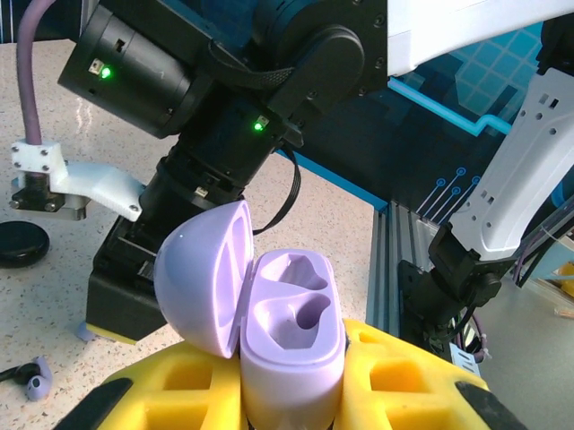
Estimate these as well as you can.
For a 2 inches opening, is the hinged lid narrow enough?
yes
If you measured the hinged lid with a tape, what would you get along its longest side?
That's around 1.2 inches.
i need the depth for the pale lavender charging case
It's 2.8 inches away.
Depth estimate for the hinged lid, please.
It's roughly 2.5 inches from the lens.
